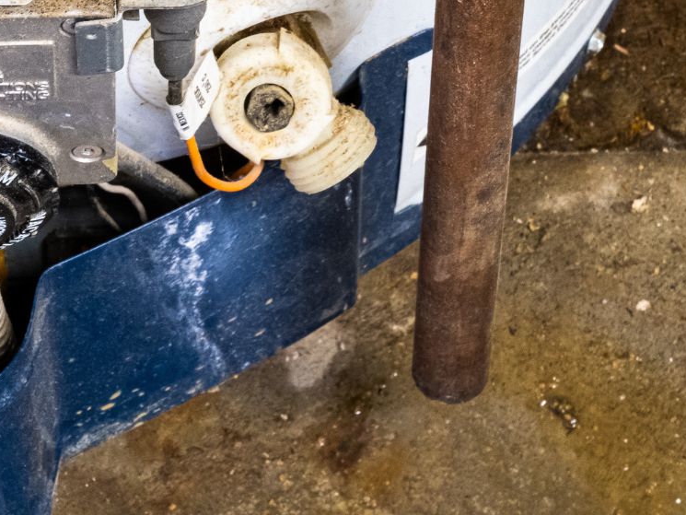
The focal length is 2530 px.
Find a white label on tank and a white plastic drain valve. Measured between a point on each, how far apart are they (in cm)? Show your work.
White label on tank: at (426, 87), depth ≈ 79.9 cm
White plastic drain valve: at (288, 112), depth ≈ 73.7 cm
Offset in the image plane ≈ 4.6 cm
Depth offset = 79.9 - 73.7 = 6.2 cm
Distance = √(offset in the image plane² + depth offset²) = √(4.6² + 6.2²) = 7.7 cm
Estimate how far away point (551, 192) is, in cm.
91.2
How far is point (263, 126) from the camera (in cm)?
73.9
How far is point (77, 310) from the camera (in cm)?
75.6
